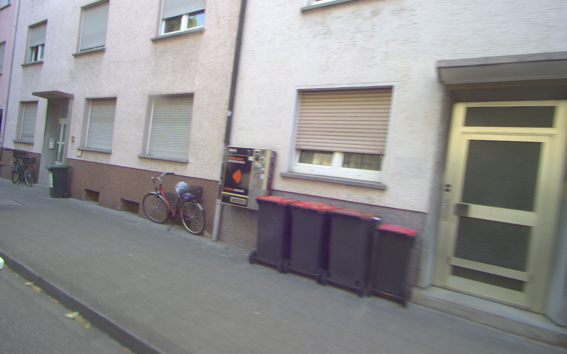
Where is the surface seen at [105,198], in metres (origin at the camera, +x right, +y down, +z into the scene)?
(-4.71, 0.56, 7.89)

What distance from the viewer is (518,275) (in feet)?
11.8

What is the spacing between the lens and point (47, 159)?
9869 mm

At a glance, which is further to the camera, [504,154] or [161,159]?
[161,159]

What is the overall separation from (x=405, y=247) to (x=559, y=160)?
6.81 ft

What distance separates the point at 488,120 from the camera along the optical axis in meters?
3.96

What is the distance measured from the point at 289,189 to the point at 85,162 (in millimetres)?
6723

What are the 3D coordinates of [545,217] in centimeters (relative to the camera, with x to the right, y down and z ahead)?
(316, 47, 358)

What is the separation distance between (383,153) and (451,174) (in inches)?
37.6

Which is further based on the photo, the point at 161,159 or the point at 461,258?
the point at 161,159

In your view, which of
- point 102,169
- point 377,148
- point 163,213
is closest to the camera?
point 377,148

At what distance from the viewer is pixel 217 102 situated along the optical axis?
6064 mm

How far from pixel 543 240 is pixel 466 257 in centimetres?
84

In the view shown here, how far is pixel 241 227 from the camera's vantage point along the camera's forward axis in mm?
5561

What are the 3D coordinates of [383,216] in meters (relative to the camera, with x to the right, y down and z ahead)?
(1.43, 0.55, 4.25)

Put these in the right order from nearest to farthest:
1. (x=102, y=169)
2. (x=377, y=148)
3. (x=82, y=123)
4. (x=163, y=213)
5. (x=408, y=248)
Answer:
(x=408, y=248), (x=377, y=148), (x=163, y=213), (x=102, y=169), (x=82, y=123)

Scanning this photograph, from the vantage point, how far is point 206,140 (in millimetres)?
6194

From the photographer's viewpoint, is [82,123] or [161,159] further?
[82,123]

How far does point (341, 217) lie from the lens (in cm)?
392

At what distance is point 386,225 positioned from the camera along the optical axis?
13.5ft

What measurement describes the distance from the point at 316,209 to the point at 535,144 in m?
2.83

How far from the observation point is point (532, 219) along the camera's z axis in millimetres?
3651

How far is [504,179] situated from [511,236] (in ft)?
2.27
